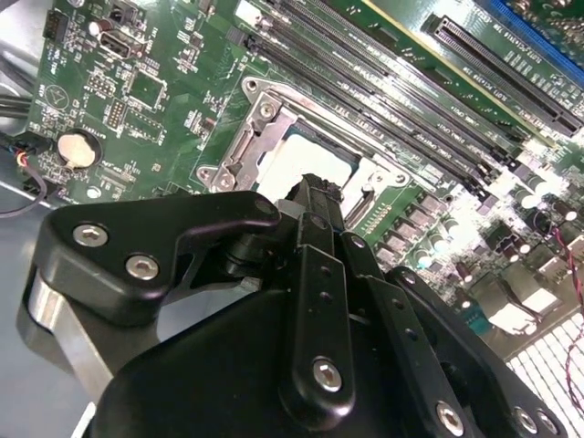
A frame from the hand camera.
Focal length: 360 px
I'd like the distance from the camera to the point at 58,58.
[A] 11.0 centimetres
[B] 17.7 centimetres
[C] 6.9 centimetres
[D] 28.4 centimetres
[B] 17.7 centimetres
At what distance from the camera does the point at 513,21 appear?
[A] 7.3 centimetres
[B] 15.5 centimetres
[B] 15.5 centimetres
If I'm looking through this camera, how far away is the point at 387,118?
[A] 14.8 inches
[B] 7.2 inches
[B] 7.2 inches
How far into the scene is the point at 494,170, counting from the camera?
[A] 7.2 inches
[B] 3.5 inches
[A] 7.2 inches
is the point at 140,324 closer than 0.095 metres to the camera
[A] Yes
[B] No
[A] Yes
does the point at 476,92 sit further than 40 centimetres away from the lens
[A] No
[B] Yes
[A] No
